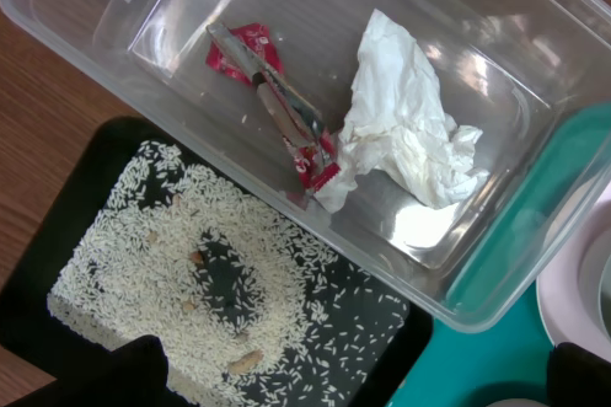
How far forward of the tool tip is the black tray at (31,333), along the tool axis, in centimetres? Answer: 16.8cm
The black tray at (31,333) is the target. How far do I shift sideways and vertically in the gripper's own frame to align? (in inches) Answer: left: 10.2in, down: 5.8in
